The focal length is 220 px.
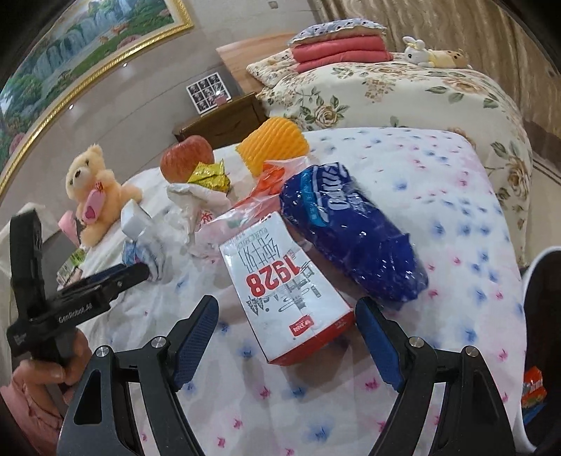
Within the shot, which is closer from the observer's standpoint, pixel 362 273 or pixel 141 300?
pixel 362 273

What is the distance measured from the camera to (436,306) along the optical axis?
10.0 centimetres

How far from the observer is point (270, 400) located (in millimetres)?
97

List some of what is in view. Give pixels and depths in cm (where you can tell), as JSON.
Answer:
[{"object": "blue plastic pack", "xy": [351, 232], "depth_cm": 10.6}, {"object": "white-rimmed bin", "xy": [540, 316]}]

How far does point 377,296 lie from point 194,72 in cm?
171.7

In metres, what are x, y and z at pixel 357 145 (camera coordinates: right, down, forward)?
(0.090, -0.120, 0.241)

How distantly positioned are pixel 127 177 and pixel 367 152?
5.261 ft

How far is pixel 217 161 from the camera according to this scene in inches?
14.28

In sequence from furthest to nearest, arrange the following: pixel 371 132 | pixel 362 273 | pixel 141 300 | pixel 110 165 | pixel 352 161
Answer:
pixel 110 165, pixel 371 132, pixel 352 161, pixel 141 300, pixel 362 273

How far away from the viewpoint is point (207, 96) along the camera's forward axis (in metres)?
1.12

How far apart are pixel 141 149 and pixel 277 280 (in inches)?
63.28

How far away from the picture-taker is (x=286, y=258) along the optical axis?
0.392 ft

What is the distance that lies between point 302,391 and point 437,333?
0.08m

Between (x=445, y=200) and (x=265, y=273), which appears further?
(x=445, y=200)

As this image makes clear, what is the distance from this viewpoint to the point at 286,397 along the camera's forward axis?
0.10 m

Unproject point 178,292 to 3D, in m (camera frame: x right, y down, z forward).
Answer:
(-0.096, 0.047, 0.175)

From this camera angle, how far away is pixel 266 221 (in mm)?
140

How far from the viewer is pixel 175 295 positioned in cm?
17.3
